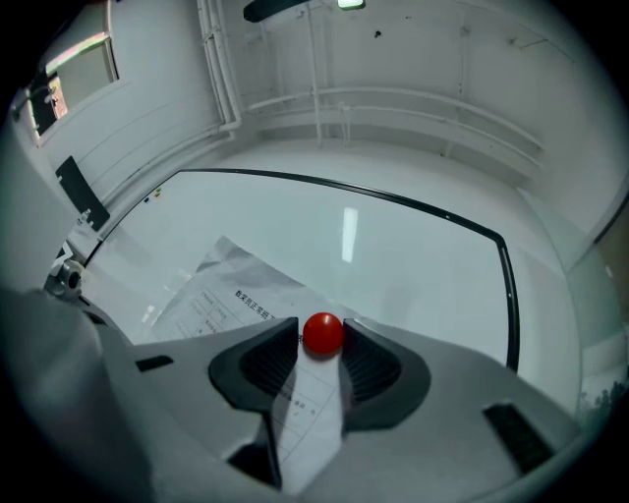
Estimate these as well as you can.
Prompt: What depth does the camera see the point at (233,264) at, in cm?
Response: 14.9 cm

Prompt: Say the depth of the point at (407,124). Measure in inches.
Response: 42.6 in

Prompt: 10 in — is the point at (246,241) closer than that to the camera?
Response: Yep

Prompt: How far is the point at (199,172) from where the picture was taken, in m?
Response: 0.426 m

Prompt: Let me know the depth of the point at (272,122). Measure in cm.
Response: 174.4 cm

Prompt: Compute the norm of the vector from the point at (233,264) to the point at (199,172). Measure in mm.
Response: 531 mm

